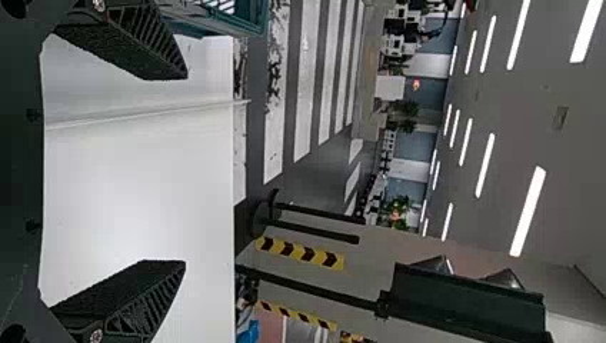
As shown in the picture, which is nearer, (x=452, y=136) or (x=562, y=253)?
(x=562, y=253)

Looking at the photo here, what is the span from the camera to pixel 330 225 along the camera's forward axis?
3328mm

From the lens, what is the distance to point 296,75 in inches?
120.58

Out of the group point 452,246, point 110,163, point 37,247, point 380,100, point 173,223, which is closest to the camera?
point 37,247

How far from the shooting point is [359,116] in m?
6.736

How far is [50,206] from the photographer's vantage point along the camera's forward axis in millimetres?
340

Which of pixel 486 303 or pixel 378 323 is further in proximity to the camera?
pixel 378 323

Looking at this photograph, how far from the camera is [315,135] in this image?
402.4 centimetres

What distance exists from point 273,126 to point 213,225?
215.5 cm

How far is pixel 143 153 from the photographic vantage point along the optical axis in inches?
17.74

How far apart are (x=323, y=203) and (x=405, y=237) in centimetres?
224.7

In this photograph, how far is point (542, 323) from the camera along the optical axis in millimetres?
1488

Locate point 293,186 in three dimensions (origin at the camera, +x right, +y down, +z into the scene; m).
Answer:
(-0.109, 0.189, 3.575)

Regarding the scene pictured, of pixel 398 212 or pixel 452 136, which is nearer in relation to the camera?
pixel 452 136

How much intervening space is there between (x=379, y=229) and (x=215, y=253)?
105.02 inches

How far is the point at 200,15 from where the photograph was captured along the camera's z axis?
11.82 inches

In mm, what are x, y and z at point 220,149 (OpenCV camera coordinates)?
(-169, -43, 638)

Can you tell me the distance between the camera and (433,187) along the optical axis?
12.179 m

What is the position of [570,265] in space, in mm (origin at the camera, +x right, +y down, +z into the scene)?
(2386, 849, 2737)

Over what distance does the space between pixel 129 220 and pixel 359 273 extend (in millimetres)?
2343

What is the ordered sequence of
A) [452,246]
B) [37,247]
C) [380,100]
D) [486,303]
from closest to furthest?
1. [37,247]
2. [486,303]
3. [452,246]
4. [380,100]

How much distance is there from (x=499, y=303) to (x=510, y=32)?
6.184 metres

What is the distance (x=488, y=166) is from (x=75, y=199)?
663.2 cm
